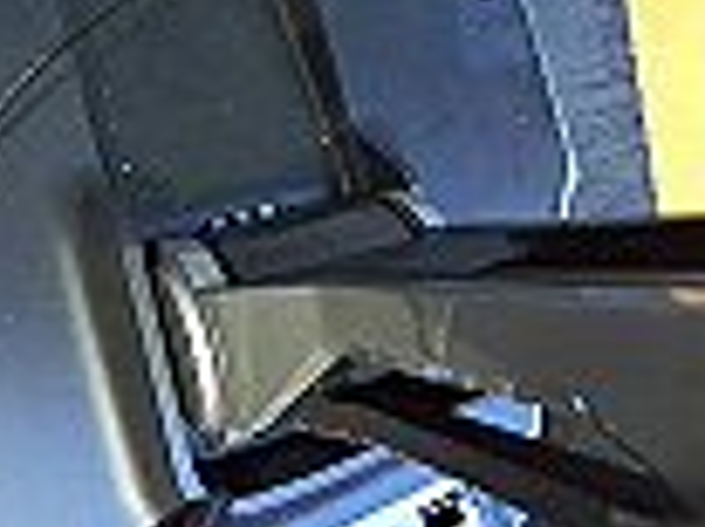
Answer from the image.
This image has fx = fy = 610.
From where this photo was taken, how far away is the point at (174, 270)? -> Around 335 mm
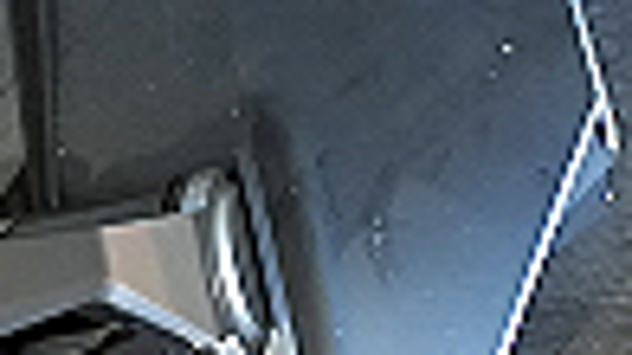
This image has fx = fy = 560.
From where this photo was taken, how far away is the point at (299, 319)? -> Around 391 mm
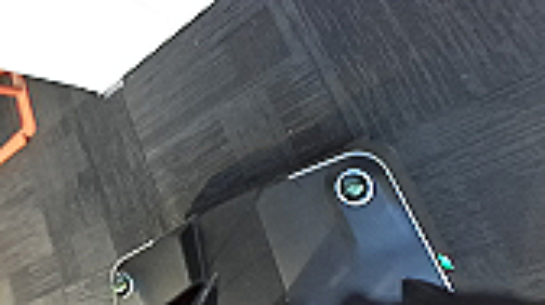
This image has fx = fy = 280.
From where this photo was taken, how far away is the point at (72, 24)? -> Around 734 mm
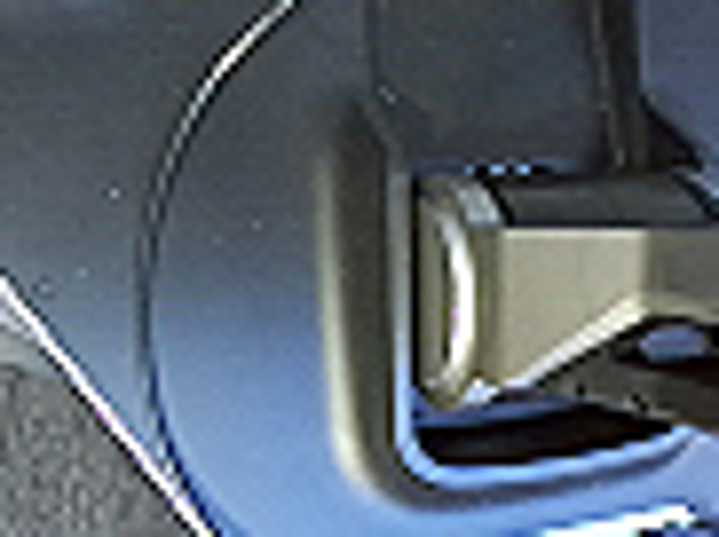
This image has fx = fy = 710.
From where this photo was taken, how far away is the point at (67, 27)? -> Around 370 mm
